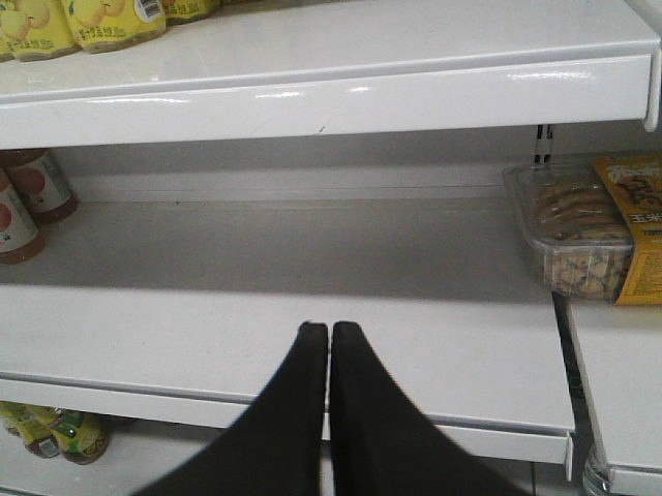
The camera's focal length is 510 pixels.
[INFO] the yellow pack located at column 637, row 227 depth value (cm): 43.9
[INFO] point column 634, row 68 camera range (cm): 22.7
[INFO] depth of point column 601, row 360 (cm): 44.4
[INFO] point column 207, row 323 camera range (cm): 56.6
